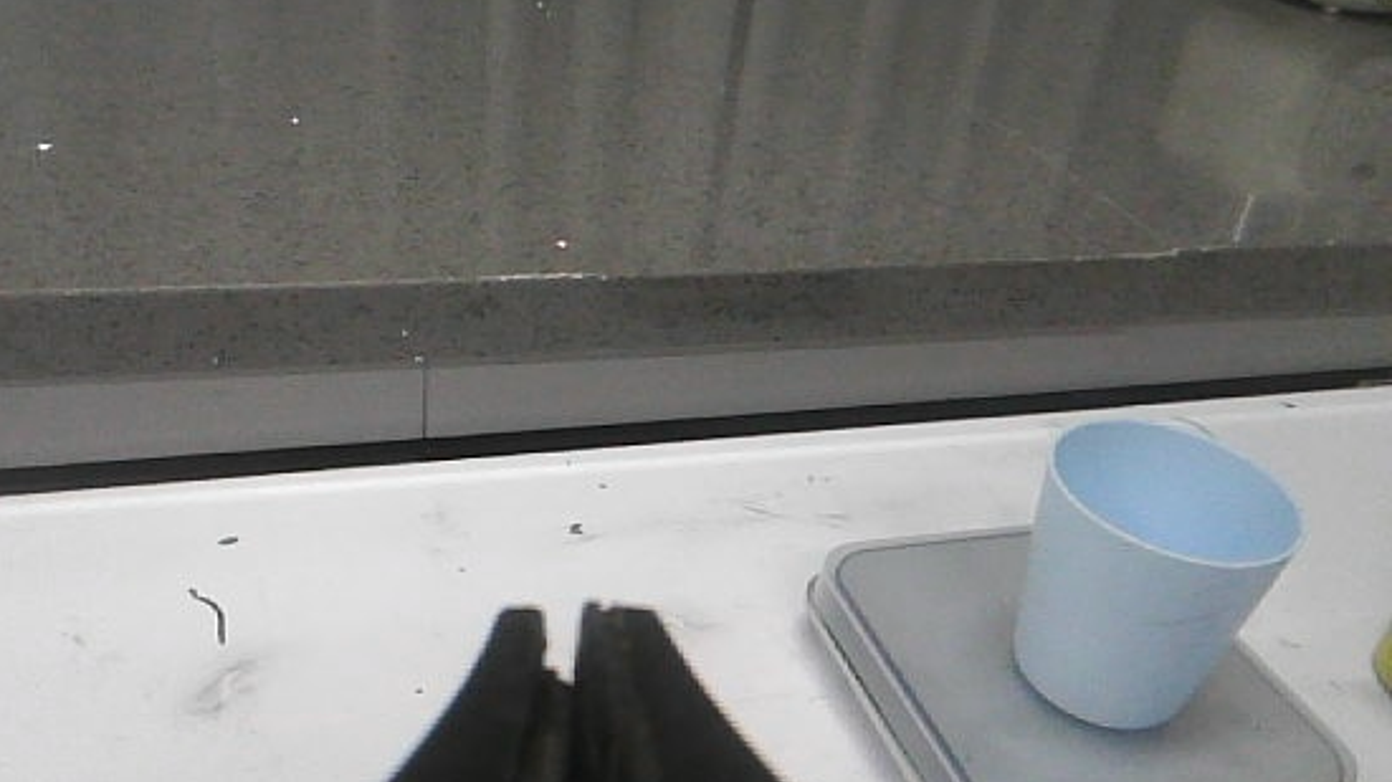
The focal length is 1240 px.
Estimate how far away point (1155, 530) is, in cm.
41.8
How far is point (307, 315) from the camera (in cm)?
51.9
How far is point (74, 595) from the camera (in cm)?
48.3
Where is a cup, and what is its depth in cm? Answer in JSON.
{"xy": [1152, 598], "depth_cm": 37.4}
